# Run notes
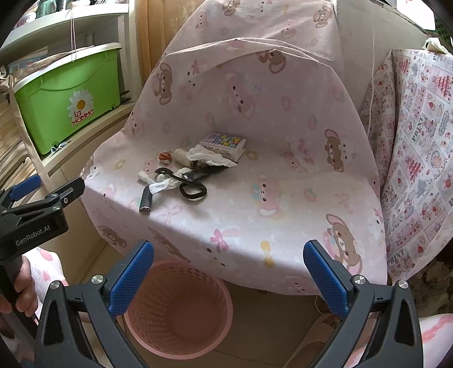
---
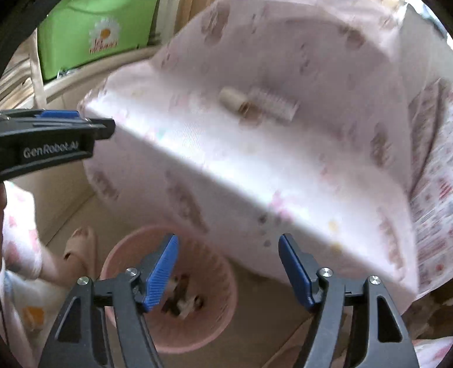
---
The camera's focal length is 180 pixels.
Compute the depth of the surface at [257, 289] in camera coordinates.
About 0.462 m
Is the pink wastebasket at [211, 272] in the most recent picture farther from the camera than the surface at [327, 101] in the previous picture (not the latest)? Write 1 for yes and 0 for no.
1
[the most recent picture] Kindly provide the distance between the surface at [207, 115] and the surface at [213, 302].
About 0.386 m
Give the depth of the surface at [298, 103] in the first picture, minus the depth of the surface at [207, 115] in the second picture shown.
0.062 m
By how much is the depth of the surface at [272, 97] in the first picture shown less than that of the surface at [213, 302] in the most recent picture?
0.071 m
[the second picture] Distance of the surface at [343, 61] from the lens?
About 0.186 m
